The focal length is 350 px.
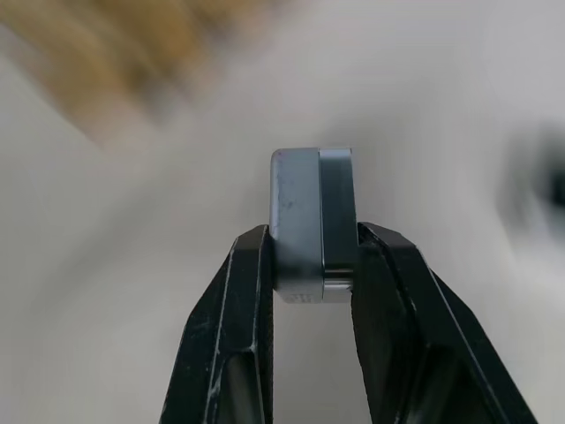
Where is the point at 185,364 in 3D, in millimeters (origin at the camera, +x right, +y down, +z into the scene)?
(-15, 25, 57)

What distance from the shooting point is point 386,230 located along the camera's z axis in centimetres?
8.5

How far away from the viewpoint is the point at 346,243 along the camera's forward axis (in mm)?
83

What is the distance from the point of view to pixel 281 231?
85mm

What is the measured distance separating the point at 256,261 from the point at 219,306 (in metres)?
0.012

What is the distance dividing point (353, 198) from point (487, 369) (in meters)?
0.045

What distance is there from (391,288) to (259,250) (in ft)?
0.092

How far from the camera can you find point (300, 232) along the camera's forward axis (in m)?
0.085

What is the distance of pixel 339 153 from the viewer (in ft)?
0.302

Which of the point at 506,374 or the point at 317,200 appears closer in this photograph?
the point at 506,374

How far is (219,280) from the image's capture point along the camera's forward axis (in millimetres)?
69

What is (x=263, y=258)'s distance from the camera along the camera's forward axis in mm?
75

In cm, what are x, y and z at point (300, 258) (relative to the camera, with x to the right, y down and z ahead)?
(0.6, 1.1, 8.2)

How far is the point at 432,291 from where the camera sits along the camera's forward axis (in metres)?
0.063

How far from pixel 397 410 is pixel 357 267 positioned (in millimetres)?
29

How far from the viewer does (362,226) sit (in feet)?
0.291

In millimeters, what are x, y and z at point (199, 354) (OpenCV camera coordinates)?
(-13, 24, 58)

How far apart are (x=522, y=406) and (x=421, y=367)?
0.60 inches

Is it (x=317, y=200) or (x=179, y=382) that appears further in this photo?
(x=317, y=200)
